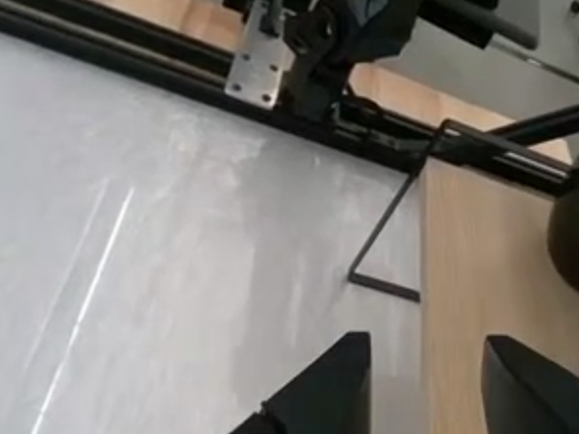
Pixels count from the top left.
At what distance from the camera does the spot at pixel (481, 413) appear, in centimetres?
31.4 centimetres or so.
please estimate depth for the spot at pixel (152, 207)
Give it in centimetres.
Approximately 53.5 centimetres.
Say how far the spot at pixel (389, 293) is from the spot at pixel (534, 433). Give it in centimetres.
My estimate is 47.7 centimetres.
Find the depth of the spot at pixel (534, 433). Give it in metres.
Its depth is about 0.076 metres.
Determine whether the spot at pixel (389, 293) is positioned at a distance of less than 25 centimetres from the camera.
No.
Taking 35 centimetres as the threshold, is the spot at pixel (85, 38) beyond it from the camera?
Yes.
